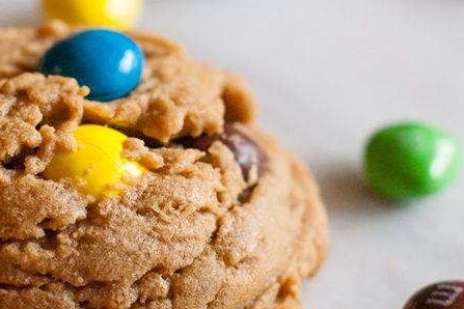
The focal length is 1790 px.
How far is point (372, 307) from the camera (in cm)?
25.0
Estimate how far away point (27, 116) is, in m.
0.236
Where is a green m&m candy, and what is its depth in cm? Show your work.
Location: (411, 161)
Edges: (364, 166), (462, 155)
Span in the image = √((462 − 364)² + (166 − 155)²) = 99 px
True span ≈ 1.4 cm
Depth = focal length × true span ÷ span in the image = 1790 × 1.4 ÷ 99 = 25.3 cm
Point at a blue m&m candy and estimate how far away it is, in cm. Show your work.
Location: (98, 62)
Edges: (45, 54), (141, 69)
Span in the image = √((141 − 45)² + (69 − 54)²) = 97 px
True span ≈ 1.3 cm
Depth = focal length × true span ÷ span in the image = 1790 × 1.3 ÷ 97 = 24.0 cm
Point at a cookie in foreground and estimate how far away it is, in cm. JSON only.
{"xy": [81, 229], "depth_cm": 23.0}
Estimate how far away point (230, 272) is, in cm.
23.3
